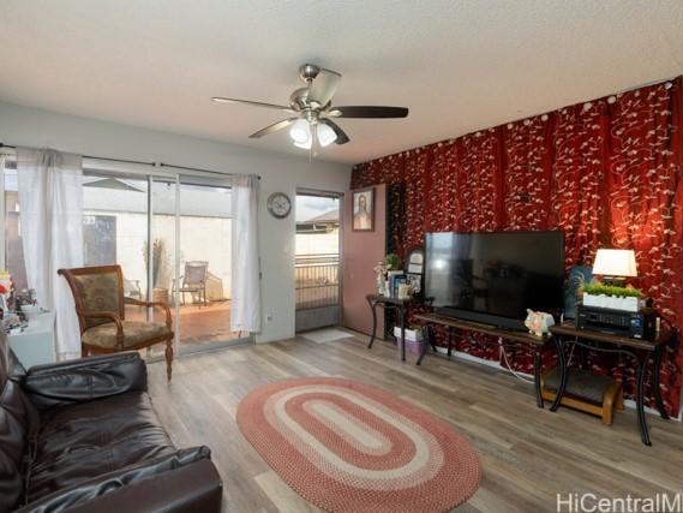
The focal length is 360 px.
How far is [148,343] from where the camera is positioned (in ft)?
10.2

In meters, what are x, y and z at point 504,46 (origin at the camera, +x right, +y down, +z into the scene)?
(0.97, -1.26, 2.19)

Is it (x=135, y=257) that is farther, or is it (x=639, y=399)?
(x=135, y=257)

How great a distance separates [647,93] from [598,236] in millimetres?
1105

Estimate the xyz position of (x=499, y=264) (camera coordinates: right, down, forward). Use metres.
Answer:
(1.48, 0.08, 3.42)

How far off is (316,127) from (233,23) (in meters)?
0.80

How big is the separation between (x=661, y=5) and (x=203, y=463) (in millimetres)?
2857

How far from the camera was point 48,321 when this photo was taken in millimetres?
2549

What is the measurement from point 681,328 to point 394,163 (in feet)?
10.8

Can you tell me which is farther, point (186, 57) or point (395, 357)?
point (395, 357)

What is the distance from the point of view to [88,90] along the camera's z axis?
8.96 ft

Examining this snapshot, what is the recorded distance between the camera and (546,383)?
9.78 ft

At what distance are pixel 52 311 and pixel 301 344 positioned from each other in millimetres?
2645

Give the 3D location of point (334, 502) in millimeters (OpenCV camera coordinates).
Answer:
(-40, 1245, 1806)

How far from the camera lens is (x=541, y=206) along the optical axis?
11.2 ft

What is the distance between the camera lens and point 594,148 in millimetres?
3073

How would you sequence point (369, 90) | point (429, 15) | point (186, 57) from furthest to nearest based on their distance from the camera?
point (369, 90)
point (186, 57)
point (429, 15)

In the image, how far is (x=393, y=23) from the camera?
6.44 feet

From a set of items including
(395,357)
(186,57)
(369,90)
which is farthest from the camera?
(395,357)

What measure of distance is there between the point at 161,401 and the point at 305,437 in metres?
1.32

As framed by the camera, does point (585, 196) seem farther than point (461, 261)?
No

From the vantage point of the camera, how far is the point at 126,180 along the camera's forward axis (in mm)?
3722

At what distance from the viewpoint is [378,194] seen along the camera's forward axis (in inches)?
190
